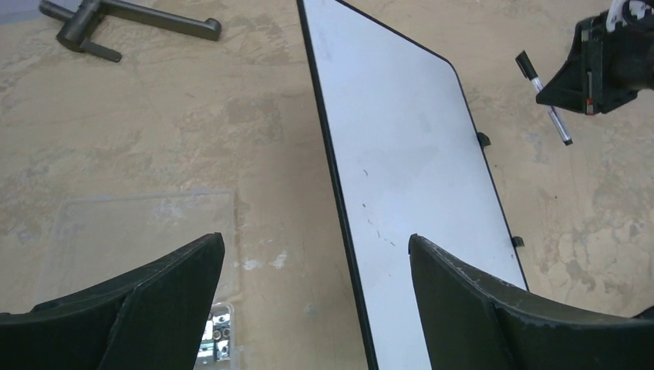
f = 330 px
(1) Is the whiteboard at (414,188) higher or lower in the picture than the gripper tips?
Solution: higher
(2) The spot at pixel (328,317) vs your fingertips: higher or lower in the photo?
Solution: lower
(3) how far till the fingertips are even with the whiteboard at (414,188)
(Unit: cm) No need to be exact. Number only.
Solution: 13
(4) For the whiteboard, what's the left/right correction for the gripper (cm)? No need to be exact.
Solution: 9 right
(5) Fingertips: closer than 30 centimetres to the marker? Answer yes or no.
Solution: no
